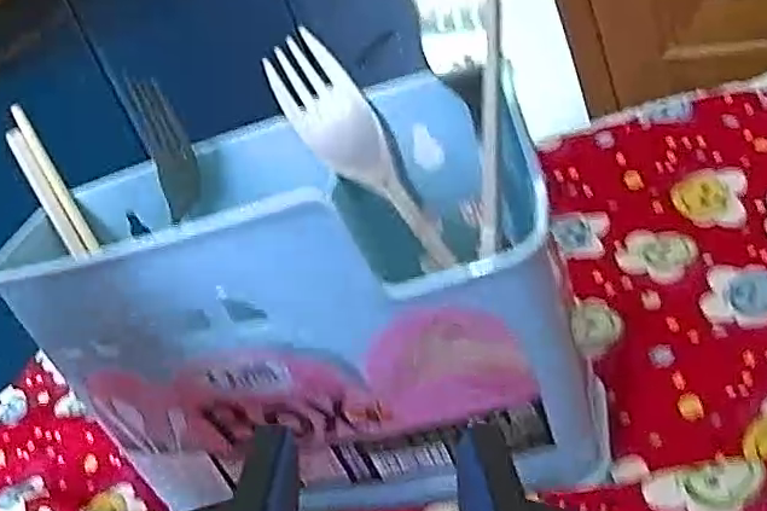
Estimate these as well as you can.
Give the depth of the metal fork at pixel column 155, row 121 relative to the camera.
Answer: Around 24.4 centimetres
